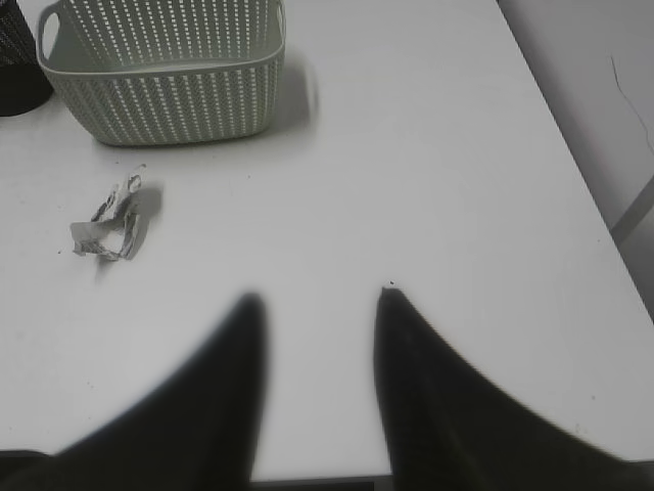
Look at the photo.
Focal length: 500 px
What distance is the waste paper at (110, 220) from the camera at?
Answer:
Around 40 cm.
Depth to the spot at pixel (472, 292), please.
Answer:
Around 38 cm.
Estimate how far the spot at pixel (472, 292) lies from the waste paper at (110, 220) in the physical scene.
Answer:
Around 29 cm.
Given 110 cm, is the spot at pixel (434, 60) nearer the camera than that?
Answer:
Yes.
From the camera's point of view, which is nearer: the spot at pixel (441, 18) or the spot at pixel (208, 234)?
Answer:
The spot at pixel (208, 234).
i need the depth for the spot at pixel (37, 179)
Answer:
Around 45 cm.
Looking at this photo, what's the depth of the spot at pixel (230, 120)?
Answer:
Around 45 cm.
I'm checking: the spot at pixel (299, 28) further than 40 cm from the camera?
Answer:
Yes.
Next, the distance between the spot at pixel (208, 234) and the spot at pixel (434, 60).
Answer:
Around 33 cm.
